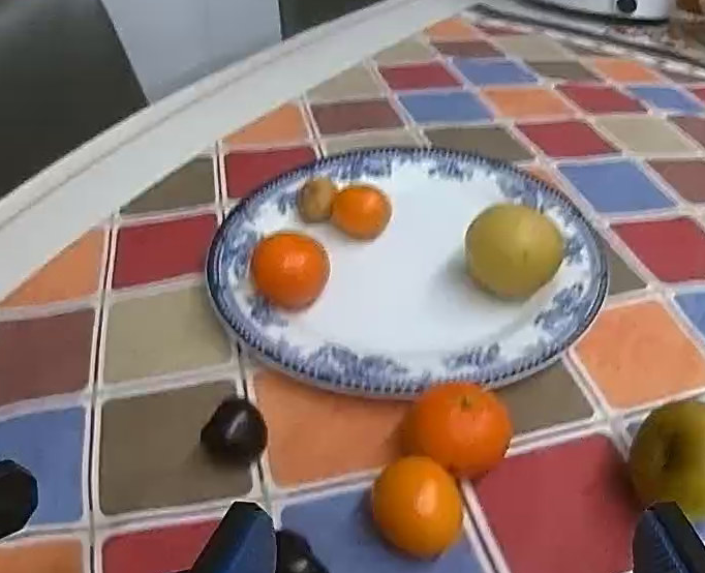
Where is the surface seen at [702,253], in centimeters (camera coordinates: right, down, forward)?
(21.5, -2.4, 35.4)

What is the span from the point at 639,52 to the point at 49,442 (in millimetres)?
703

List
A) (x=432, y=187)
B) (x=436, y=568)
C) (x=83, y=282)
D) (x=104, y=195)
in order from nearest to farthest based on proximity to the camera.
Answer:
(x=436, y=568) → (x=83, y=282) → (x=432, y=187) → (x=104, y=195)

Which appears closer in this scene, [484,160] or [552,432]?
[552,432]

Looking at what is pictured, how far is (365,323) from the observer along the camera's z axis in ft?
1.036

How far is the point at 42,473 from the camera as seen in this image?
0.256 m

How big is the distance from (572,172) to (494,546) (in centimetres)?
29.5

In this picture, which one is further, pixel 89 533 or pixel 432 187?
pixel 432 187

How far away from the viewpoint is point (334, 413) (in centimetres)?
27.6

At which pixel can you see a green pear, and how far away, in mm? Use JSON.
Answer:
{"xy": [687, 459], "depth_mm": 200}

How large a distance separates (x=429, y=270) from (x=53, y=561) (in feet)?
0.779

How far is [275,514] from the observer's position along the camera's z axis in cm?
23.8

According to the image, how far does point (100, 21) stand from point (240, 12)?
45.7 cm

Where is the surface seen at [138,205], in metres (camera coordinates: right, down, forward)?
(-0.148, -0.057, 0.420)

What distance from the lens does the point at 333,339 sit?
0.988 feet

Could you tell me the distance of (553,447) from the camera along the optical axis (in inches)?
9.96

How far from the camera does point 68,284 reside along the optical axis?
1.179ft

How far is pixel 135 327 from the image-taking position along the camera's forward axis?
328mm
